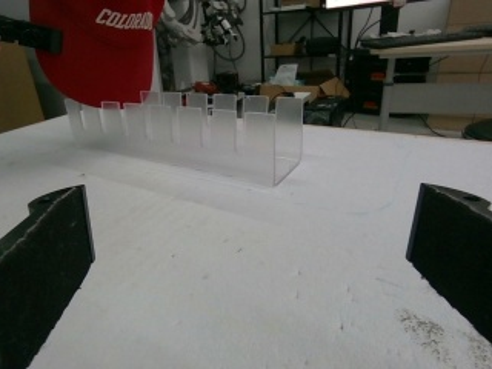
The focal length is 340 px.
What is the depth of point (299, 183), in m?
0.304
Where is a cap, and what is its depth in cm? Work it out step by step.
Location: (99, 73)
Endpoints: (37, 53), (152, 53)
Size in pixels = 152 - 37 = 115 px
Physical size: about 12.3 cm
Distance from the camera = focal length * physical size / size in pixels = 340 * 12.3 / 115 = 36.4 cm
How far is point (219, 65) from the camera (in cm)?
353.1
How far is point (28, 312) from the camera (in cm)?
6.3
